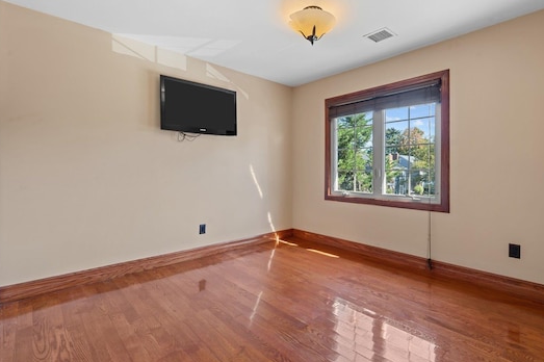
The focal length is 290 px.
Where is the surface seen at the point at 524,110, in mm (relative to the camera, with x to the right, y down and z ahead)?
(2194, -610, 2357)

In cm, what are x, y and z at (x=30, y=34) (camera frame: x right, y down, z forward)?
(-204, -125, 259)

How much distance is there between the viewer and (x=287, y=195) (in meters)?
4.67

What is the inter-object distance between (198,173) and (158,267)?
115 centimetres

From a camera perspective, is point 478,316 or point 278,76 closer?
point 478,316

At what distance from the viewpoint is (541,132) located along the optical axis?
89.3 inches

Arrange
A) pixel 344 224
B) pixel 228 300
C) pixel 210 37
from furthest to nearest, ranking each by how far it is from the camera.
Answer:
1. pixel 344 224
2. pixel 210 37
3. pixel 228 300

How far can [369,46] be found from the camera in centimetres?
306

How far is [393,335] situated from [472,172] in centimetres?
178

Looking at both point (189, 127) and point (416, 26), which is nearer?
point (416, 26)

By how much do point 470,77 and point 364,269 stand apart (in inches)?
87.6

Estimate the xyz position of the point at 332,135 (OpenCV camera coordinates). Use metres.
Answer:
(0.89, -0.66, 4.18)

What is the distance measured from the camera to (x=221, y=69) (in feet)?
12.6

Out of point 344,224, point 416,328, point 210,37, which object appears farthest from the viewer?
point 344,224

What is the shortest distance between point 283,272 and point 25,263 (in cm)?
225

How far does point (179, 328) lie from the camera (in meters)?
2.06

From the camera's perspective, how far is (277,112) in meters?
4.49

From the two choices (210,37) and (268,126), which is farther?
(268,126)

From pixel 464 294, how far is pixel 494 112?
5.45 feet

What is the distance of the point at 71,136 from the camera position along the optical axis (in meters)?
2.80

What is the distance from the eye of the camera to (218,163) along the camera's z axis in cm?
384

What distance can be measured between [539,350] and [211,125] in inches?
138

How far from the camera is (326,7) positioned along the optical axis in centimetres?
233
